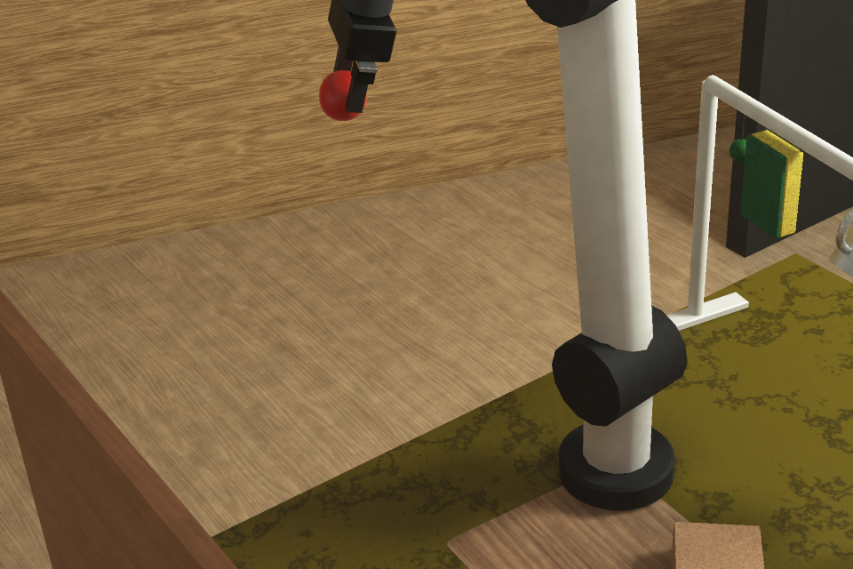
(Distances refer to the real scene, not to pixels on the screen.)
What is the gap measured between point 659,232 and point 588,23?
7.496 ft

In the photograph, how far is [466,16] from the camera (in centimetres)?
362.2

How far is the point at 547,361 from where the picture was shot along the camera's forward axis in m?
3.12

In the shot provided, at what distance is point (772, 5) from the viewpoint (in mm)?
3093

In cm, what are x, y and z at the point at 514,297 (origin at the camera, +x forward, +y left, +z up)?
(334.9, -21.3, -3.1)

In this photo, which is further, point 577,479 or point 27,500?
point 27,500

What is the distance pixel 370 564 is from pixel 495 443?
0.25m

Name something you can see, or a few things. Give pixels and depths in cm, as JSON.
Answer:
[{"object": "ball", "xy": [737, 150], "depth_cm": 168.8}]

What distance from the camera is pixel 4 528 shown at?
8.983 feet

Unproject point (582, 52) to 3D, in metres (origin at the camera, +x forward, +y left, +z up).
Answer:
(1.351, -0.153, 0.228)

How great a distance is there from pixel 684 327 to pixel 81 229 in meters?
2.14

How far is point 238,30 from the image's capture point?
3455mm

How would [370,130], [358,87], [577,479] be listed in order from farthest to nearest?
[370,130], [358,87], [577,479]

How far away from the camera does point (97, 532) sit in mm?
1231

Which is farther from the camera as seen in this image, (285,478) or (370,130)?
(370,130)

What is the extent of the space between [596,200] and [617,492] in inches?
14.17

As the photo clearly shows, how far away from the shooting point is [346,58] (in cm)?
167.2

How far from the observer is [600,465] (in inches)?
62.88
